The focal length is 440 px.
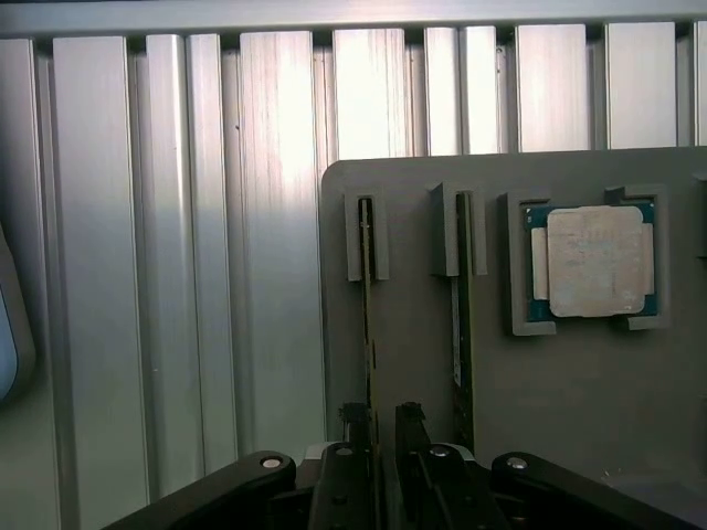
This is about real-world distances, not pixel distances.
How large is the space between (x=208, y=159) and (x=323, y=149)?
0.164 ft

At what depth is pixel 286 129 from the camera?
18.9 cm

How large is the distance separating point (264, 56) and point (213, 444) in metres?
0.171

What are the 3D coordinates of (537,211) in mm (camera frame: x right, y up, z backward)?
(73, 23, -170)

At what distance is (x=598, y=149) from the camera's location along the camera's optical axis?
189mm

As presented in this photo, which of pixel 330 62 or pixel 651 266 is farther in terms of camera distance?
pixel 330 62

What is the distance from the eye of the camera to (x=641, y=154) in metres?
0.184

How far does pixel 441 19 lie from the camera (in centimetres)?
18.8

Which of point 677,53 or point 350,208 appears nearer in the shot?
point 350,208

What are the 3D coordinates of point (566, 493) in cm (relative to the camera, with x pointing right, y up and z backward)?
(4.1, -4.3, -8.3)

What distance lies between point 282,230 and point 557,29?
5.87 inches

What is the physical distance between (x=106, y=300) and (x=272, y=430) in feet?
0.299

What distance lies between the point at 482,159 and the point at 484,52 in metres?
0.049

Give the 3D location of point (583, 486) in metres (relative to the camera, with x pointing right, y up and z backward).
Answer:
(0.046, -0.043, -0.085)

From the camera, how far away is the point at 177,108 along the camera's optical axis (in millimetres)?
187

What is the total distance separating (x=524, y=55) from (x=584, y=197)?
67 millimetres

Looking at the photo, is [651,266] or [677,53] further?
[677,53]

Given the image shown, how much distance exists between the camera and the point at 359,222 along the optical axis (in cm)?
16.2

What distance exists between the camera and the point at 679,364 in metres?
0.184

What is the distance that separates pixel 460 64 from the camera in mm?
190

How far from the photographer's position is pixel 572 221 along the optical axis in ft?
0.553
